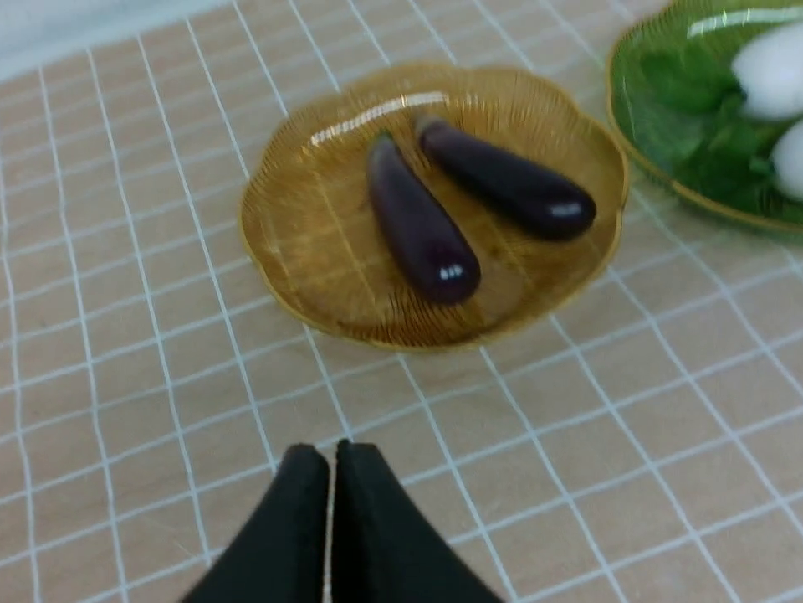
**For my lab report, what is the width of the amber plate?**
about 243 mm

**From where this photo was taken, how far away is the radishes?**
about 477 mm

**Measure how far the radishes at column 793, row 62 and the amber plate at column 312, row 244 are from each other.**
about 326 mm

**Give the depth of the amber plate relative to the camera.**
about 526 mm

